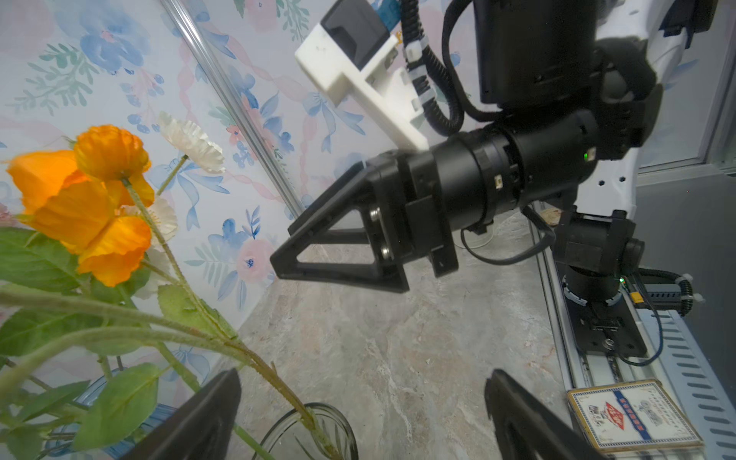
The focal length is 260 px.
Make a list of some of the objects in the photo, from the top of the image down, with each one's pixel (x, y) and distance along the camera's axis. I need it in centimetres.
- orange flower: [110, 154], 18.1 cm
- orange flower: [81, 212], 17.3 cm
- white flower: [164, 216], 24.4 cm
- playing card box: [638, 416], 27.8 cm

